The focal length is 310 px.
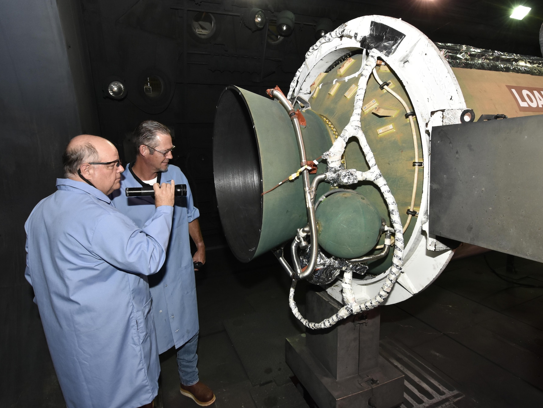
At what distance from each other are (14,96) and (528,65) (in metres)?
3.15

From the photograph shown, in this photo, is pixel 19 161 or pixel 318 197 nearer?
pixel 318 197

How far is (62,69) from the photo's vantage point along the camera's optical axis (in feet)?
6.65

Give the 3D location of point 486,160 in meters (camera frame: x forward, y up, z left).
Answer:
(0.85, 0.12, -0.59)

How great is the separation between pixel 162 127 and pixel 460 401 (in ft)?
8.17

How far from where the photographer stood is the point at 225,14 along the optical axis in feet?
9.65

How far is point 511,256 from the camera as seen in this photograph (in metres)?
3.87

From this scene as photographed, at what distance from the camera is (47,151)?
2131 millimetres

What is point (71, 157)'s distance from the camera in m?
1.33

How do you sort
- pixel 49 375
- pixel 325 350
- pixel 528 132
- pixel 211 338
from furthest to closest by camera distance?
pixel 211 338 → pixel 49 375 → pixel 325 350 → pixel 528 132

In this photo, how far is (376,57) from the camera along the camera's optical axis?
126cm

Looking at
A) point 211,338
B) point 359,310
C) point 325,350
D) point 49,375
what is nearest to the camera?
point 359,310

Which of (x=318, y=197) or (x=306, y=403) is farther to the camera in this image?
(x=306, y=403)

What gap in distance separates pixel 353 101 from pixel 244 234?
0.80m

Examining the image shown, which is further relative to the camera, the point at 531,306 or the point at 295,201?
the point at 531,306

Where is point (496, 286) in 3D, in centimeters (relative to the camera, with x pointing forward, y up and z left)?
(338, -90, -246)

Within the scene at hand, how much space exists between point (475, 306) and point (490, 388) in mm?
1112

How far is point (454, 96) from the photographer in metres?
1.07

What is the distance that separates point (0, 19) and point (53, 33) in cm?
26

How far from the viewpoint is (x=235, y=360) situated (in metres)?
2.34

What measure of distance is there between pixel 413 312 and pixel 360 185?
2.13 m

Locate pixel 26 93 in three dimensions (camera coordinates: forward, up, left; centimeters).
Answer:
(200, 72, 159)

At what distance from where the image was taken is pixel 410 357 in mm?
2370
